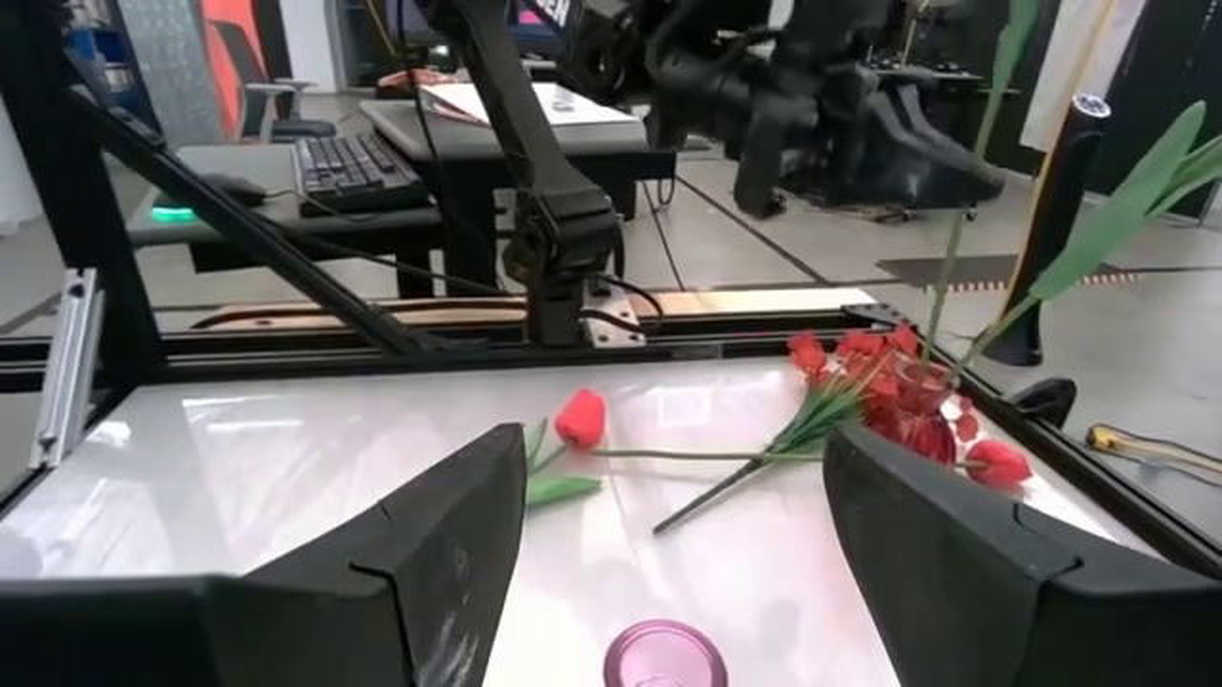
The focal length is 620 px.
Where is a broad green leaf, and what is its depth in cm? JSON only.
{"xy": [1114, 222], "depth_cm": 27.1}
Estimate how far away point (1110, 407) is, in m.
2.256
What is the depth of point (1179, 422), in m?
2.174
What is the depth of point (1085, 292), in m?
3.293
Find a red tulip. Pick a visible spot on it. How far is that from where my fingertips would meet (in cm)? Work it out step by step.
Where the fingertips would meet: at (678, 452), depth ≈ 10.9 cm
Red tulip: at (583, 416), depth ≈ 46.1 cm
Forward = object depth − fingertip depth = 46.1 − 10.9 = 35.2 cm
Right of the fingertips ≈ -3.7 cm
Down from the fingertips ≈ 3.4 cm
Straight-line distance = √(forward² + right² + down²) = √(35.2² + (-3.7)² + 3.4²) = 35.6 cm
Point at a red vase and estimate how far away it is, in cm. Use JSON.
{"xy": [909, 420], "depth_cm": 37.7}
